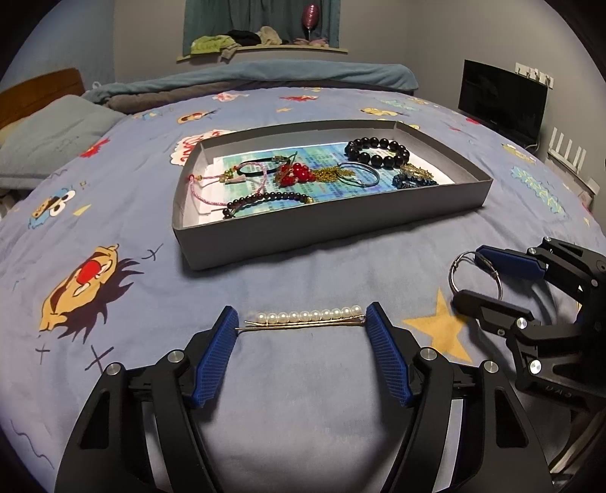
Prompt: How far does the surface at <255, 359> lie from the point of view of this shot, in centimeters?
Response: Approx. 9.9 centimeters

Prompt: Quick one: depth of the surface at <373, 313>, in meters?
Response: Approx. 0.106 meters

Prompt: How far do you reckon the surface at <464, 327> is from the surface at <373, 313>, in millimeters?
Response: Approx. 65 millimeters

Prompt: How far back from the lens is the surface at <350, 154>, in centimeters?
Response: Approx. 25.9 centimeters

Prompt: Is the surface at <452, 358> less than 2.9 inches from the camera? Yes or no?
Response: No

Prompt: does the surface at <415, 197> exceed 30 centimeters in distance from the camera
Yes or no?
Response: No

